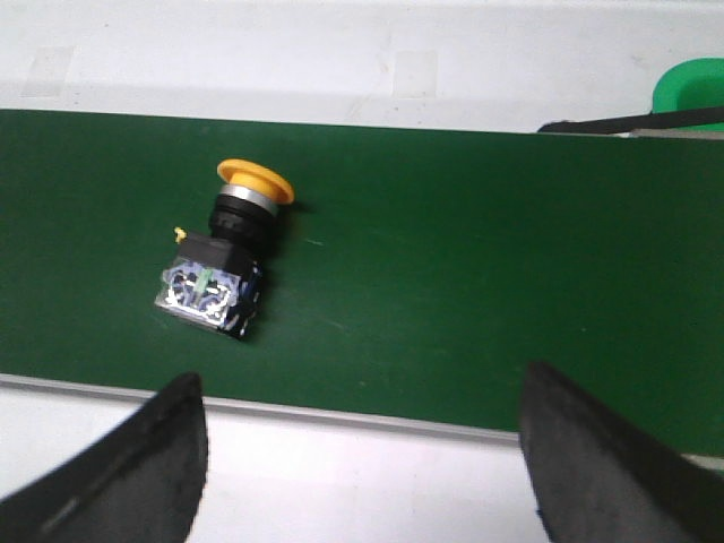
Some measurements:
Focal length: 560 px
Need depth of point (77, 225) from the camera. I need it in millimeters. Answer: 296 mm
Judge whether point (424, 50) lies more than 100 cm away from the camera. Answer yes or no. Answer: no
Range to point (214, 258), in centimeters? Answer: 25.4 cm
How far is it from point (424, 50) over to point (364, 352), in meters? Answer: 0.244 m
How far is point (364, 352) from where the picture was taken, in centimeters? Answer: 25.8 cm
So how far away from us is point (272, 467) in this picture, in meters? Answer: 0.310 m
